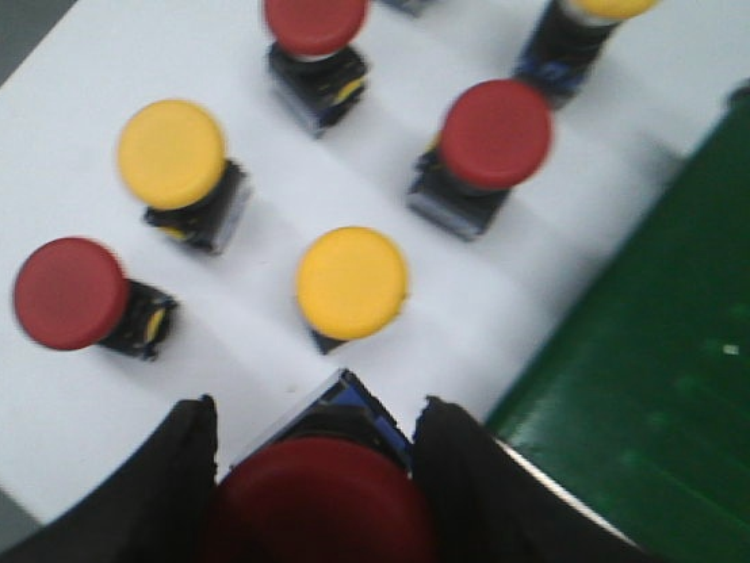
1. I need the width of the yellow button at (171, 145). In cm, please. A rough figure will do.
4 cm
